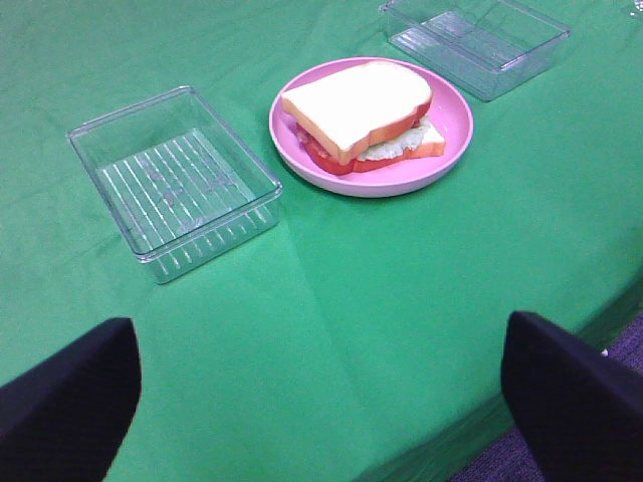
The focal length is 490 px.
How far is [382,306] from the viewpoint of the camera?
406 mm

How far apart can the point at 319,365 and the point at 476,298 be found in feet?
0.462

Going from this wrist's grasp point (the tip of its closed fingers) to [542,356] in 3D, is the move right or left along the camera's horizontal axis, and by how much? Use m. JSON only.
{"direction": "right", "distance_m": 0.046}

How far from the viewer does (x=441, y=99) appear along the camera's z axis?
21.69 inches

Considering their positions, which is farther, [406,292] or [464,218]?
[464,218]

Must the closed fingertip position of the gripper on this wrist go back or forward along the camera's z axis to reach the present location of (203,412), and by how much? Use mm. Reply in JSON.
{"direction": "forward", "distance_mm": 233}

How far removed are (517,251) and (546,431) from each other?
14.22 inches

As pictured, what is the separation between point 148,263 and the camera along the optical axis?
0.399 metres

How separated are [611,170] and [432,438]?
335 millimetres

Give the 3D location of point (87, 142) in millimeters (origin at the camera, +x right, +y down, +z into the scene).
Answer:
(-228, -76, 492)

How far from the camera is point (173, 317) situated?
0.403 meters

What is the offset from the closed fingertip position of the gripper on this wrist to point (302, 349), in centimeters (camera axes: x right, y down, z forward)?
(-1.3, 6.9, 26.2)

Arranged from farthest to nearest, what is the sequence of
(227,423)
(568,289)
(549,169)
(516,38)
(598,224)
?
(516,38) > (549,169) > (598,224) > (568,289) > (227,423)

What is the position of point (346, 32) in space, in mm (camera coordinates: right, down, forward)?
(37, -257, 685)

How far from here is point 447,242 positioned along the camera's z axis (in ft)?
1.468

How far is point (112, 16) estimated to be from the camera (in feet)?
2.378

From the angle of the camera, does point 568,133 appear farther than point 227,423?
Yes

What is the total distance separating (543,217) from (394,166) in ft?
0.480

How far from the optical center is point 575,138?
0.536 metres

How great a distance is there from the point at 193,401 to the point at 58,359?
287 millimetres

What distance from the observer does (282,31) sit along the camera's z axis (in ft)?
2.264

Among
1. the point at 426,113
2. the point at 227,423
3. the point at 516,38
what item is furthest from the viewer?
the point at 516,38

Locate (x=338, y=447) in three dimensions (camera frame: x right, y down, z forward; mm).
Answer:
(13, 154, 337)

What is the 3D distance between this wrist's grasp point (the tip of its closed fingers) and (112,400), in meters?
0.047

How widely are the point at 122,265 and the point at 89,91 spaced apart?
27.9cm

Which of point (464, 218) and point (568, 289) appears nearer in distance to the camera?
point (568, 289)

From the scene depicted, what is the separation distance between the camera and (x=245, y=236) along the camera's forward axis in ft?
1.463
